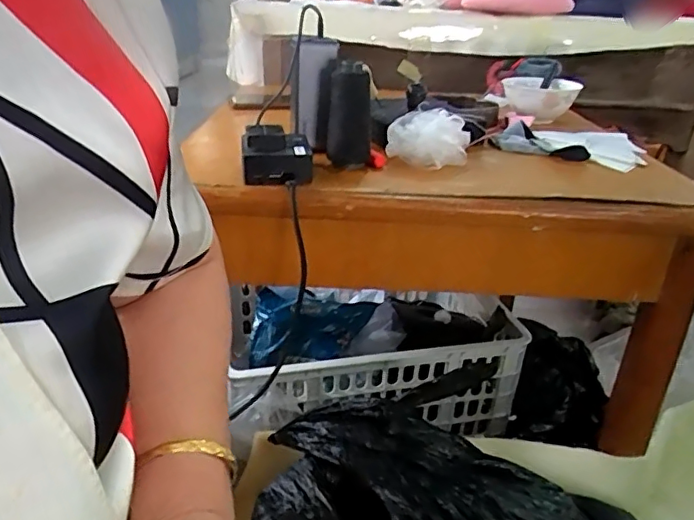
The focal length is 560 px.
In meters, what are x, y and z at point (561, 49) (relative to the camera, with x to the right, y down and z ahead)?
(0.409, -0.402, 1.074)

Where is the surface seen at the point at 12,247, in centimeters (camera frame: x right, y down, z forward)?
(-11.0, -0.4, 18.6)

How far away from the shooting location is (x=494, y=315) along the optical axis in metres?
0.951

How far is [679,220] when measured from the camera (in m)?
0.560

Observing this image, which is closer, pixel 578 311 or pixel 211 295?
pixel 211 295

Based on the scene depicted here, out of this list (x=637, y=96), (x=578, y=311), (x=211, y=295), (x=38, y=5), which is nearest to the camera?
(x=38, y=5)

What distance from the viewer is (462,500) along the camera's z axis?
0.630m

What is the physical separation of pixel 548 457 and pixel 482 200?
1.340 feet

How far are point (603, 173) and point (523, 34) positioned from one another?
52.0 centimetres

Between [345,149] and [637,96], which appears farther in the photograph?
[637,96]

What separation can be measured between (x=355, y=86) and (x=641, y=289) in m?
0.379

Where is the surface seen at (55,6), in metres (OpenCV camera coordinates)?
(-0.102, -0.088, 0.197)

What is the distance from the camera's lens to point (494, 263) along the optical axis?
59.4cm

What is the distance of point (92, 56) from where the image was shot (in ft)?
0.676

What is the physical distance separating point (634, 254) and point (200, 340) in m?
0.450

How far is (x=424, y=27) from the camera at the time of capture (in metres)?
1.163

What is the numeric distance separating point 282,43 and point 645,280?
32.36 inches

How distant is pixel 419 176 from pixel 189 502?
0.412 m

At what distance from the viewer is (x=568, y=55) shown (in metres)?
1.085

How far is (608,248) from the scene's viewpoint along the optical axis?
56.2cm

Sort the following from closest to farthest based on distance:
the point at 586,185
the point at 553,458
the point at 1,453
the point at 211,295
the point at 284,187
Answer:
the point at 1,453 → the point at 211,295 → the point at 284,187 → the point at 586,185 → the point at 553,458

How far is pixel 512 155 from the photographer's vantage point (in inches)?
27.91

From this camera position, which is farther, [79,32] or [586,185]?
[586,185]
